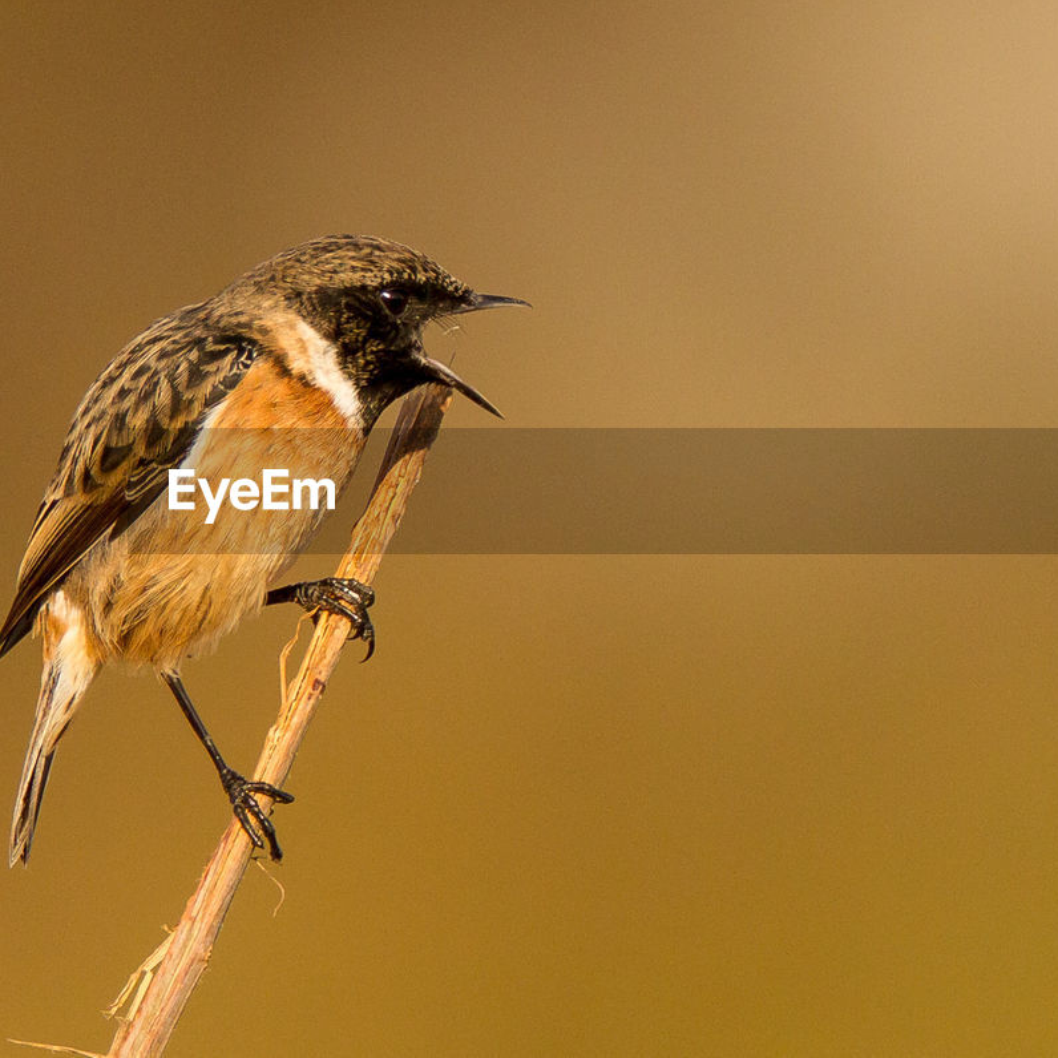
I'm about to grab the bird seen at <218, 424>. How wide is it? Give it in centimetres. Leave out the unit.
5
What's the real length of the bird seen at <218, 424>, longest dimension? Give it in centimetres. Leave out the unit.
11
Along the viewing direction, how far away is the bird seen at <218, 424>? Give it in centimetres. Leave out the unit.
25
